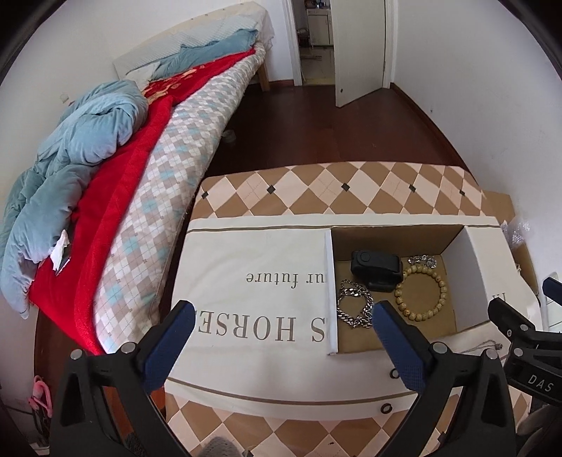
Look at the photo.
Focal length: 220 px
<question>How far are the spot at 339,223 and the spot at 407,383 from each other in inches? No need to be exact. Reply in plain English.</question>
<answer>About 10 inches.</answer>
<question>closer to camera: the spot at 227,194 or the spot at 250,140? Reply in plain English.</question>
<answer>It's the spot at 227,194.</answer>
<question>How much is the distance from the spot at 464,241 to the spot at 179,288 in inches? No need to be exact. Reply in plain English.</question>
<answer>About 15 inches, straight-line.</answer>
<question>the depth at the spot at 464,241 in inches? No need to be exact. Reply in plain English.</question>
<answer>Approximately 8 inches.</answer>
